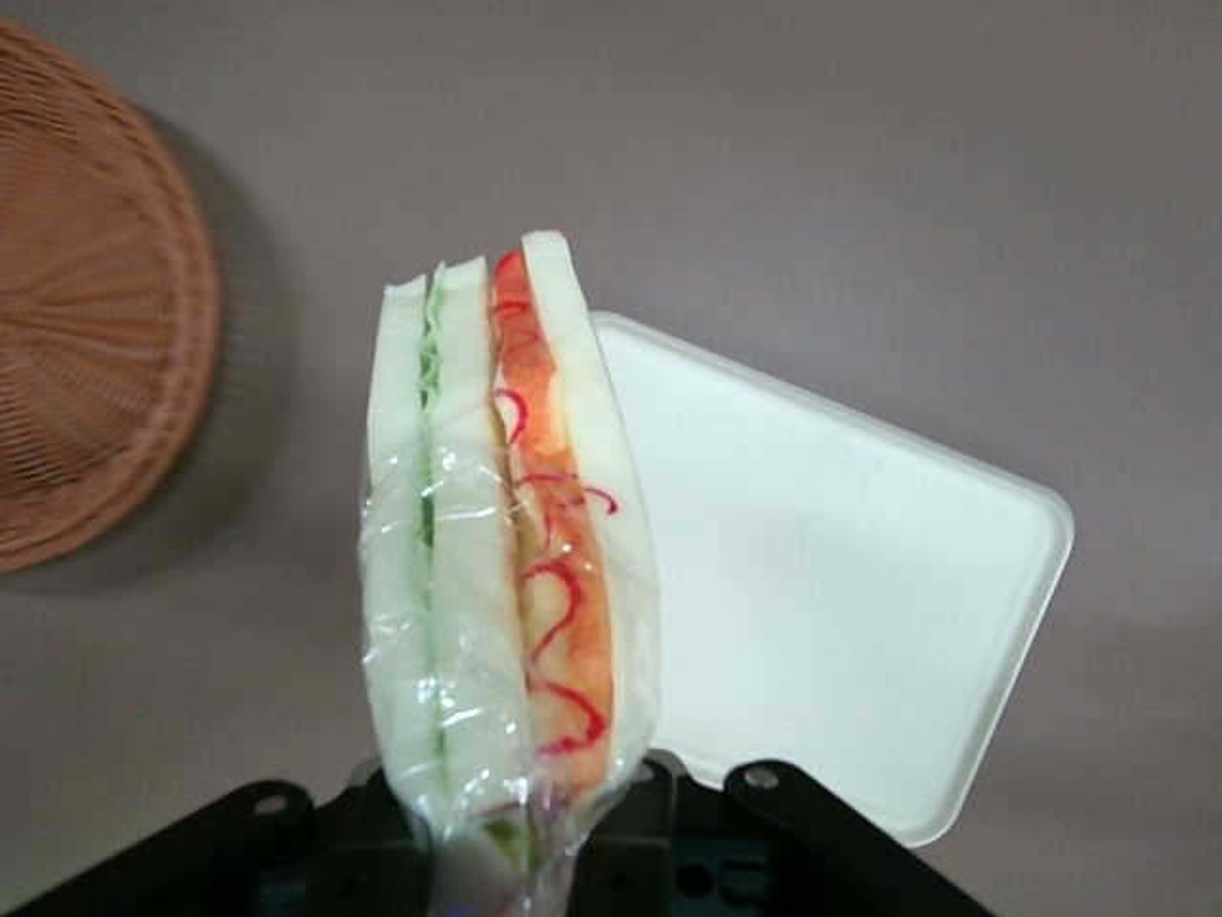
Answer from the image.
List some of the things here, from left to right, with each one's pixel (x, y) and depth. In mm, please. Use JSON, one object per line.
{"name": "brown wicker basket", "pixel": [109, 289], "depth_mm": 418}
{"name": "white rectangular tray", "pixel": [856, 600], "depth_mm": 501}

